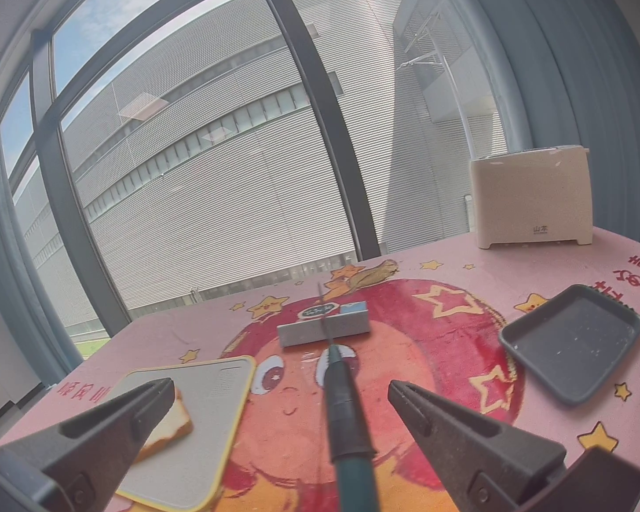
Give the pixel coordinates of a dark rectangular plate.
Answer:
[571,340]

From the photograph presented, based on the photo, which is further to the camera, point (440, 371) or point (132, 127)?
point (132, 127)

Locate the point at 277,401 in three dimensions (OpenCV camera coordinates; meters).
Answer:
(-0.036, 0.134, 0.186)

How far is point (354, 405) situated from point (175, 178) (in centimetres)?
100.1

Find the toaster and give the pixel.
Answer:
(532, 196)

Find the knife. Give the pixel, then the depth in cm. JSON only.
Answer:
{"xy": [345, 438], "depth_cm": 9.5}

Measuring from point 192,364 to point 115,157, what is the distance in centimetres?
110.0

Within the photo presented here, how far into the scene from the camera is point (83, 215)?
85.2 cm

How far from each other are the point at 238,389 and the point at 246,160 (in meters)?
0.78

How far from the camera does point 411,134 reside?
2.398ft

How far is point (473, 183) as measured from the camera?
351mm

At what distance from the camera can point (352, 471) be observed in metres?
0.08

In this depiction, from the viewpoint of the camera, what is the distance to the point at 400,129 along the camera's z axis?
726 mm

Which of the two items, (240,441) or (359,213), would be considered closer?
(240,441)

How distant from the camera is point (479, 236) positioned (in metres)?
0.37

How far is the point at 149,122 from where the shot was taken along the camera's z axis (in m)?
0.72

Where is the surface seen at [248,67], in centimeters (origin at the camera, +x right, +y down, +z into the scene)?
(-22.9, -68.7, 67.1)

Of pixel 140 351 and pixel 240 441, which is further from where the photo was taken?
pixel 140 351

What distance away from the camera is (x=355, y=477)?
0.08m

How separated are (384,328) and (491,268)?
0.663ft
